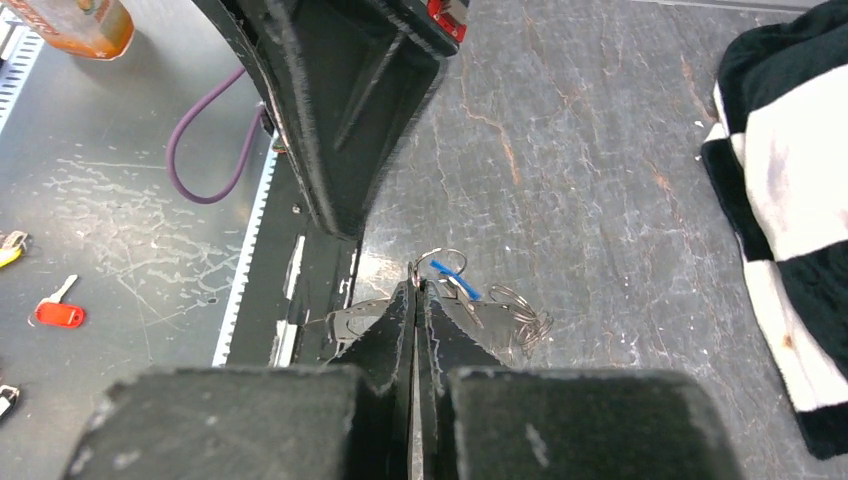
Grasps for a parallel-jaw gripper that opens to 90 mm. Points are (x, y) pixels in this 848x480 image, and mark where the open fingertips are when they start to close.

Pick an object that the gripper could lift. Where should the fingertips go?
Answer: [[186, 132], [214, 137]]

